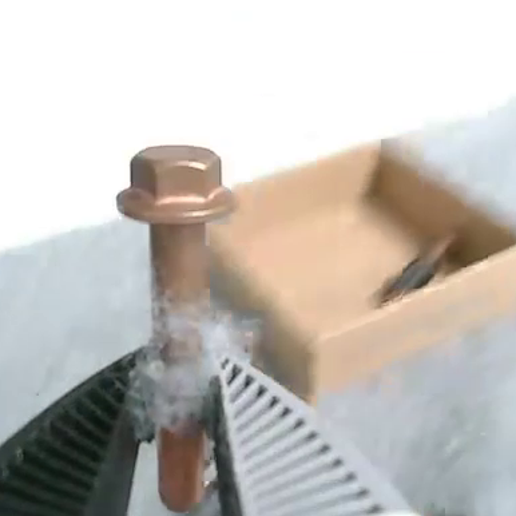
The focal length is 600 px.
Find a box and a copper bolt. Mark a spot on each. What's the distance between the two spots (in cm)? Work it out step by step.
Box: at (317, 234), depth ~ 46.0 cm
Copper bolt: at (175, 194), depth ~ 11.1 cm
Gap in the image plane ~ 10.2 cm
Depth gap = 46.0 - 11.1 = 34.9 cm
Distance = sqrt(gap in the image plane**2 + depth gap**2) = sqrt(10.2**2 + 34.9**2) = 36.4 cm
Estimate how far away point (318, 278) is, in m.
0.423
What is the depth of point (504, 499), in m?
0.286
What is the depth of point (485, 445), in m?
0.309
